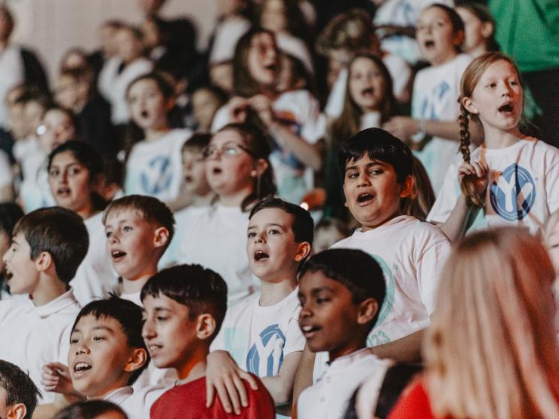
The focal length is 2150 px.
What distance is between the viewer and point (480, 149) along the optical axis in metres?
8.60

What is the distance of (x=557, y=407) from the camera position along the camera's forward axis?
198 inches

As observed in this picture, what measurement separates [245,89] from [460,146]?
182 inches

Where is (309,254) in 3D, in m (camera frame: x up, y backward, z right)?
(-0.17, -8.24, 0.11)

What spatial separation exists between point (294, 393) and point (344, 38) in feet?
20.1

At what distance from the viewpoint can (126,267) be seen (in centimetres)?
912

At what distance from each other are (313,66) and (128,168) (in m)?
2.41

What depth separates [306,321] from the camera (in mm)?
6269

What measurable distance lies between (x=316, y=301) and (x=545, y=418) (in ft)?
4.65

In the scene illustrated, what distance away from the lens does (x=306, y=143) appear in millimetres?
12391

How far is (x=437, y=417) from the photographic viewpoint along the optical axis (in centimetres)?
502

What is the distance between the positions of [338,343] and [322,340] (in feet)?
0.18

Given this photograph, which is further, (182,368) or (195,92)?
(195,92)

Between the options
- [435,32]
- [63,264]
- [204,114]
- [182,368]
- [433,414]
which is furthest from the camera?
[204,114]

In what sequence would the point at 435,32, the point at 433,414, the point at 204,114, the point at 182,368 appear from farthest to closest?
the point at 204,114 → the point at 435,32 → the point at 182,368 → the point at 433,414

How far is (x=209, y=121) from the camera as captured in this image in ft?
45.8

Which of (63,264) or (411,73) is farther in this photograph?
(411,73)

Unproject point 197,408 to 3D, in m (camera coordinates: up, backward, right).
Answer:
(-0.62, -6.71, -0.26)

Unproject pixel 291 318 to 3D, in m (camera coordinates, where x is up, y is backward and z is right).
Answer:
(-0.40, -7.84, 0.04)

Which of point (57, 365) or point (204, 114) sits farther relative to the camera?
point (204, 114)

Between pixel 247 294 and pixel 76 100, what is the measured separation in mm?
6347

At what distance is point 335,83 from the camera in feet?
44.6

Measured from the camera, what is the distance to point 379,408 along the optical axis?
569cm
